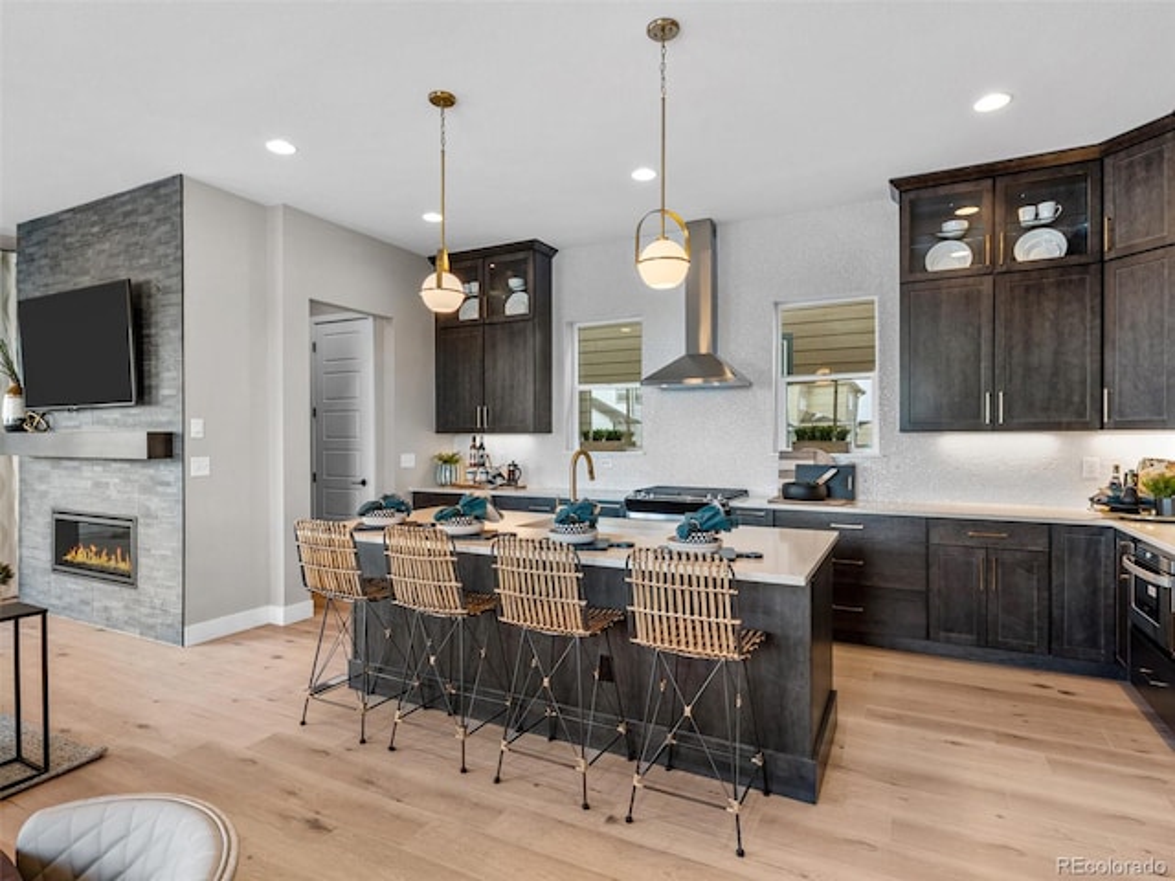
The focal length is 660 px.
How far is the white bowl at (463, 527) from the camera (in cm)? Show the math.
Edge pixels: (436, 527), (484, 527)
Actual span ≈ 23.3 cm
Apparent span = 484 - 436 = 48 px
Distance = focal length × actual span / apparent span = 660 × 23.3 / 48 = 320.4 cm
